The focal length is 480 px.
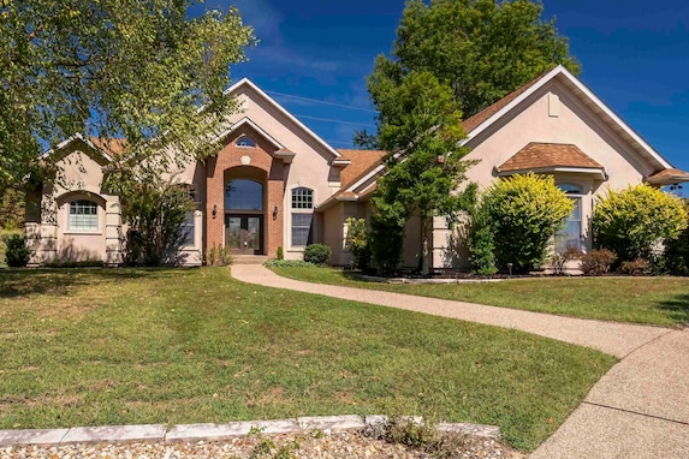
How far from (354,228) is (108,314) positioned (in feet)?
37.1

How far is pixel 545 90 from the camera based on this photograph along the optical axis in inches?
648

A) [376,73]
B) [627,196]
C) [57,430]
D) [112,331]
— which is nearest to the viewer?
[57,430]

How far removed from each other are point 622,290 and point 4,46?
14296 mm

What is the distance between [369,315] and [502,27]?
92.3ft

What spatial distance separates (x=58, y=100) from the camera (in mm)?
10897

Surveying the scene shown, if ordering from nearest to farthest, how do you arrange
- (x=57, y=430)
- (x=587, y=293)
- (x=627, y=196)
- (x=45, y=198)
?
(x=57, y=430), (x=587, y=293), (x=627, y=196), (x=45, y=198)

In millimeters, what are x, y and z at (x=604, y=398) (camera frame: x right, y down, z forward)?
(2526, 1644, 4681)

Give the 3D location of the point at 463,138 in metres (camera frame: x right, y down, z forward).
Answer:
(3.58, -2.73, 14.38)

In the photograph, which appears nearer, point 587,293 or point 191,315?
point 191,315

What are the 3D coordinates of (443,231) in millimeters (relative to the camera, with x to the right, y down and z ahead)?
(3109, 55, 15093)

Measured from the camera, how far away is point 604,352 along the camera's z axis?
617cm

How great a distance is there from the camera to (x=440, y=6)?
30.7 m

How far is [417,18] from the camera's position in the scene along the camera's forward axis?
104 feet

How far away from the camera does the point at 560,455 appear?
3636mm

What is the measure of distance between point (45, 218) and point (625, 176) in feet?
72.5

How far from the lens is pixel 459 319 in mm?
8135

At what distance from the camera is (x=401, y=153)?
558 inches

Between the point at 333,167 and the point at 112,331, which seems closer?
the point at 112,331

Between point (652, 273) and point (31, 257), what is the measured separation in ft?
75.4

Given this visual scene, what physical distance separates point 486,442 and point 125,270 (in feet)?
49.5

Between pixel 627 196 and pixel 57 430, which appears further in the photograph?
pixel 627 196

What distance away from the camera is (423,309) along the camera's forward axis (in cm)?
911
